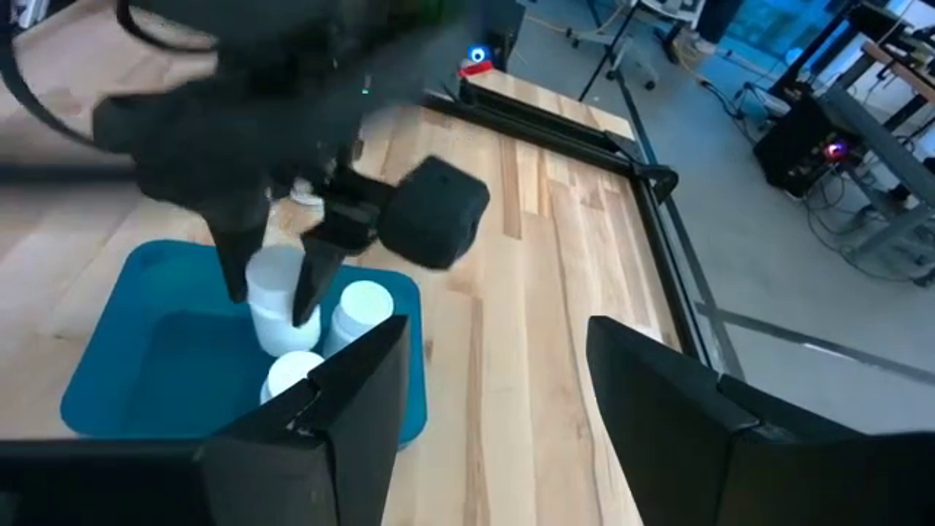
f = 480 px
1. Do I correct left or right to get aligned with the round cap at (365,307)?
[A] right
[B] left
[B]
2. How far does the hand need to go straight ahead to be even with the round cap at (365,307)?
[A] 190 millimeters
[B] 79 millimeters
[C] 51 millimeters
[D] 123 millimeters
[A]
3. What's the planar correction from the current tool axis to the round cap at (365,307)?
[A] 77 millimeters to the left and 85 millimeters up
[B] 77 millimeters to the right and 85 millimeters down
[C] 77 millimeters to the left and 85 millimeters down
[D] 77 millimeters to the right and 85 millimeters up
[C]
